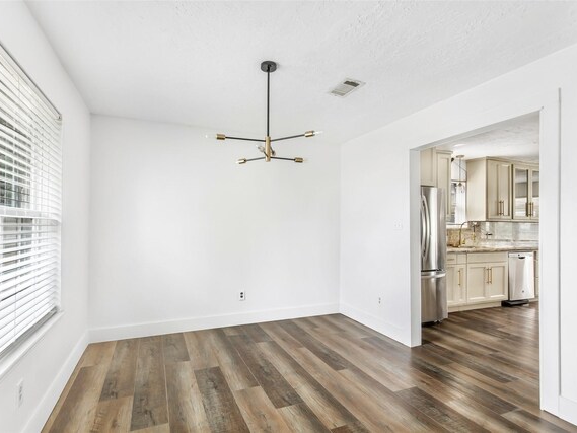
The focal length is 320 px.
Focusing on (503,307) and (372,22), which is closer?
(372,22)

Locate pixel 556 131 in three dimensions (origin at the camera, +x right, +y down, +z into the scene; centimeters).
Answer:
(187, -60, 229)

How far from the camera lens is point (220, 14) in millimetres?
1888

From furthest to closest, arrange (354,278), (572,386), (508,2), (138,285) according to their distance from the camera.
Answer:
1. (354,278)
2. (138,285)
3. (572,386)
4. (508,2)

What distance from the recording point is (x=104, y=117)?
3609mm

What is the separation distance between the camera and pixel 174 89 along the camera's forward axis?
9.56 feet

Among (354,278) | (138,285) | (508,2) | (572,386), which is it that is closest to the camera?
(508,2)

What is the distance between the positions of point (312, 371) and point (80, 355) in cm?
227

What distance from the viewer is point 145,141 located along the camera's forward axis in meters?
3.79

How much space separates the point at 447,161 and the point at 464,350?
2.73 metres

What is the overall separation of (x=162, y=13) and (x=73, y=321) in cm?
270

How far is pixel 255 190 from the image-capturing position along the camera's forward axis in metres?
4.34

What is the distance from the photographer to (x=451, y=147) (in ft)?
16.3

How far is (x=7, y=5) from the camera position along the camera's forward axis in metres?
1.58

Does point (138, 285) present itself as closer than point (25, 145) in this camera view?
No

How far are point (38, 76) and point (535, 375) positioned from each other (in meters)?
4.48

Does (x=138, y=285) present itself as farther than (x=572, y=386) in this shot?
Yes

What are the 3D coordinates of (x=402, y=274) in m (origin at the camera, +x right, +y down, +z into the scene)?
(1.30, 0.66, 3.71)

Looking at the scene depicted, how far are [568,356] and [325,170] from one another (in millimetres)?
3327

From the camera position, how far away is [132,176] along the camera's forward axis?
3.72 metres

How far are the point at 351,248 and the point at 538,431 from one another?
278 centimetres

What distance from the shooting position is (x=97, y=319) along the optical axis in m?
3.55

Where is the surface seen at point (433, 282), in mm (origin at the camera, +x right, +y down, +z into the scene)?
(1945, 886, 4368)
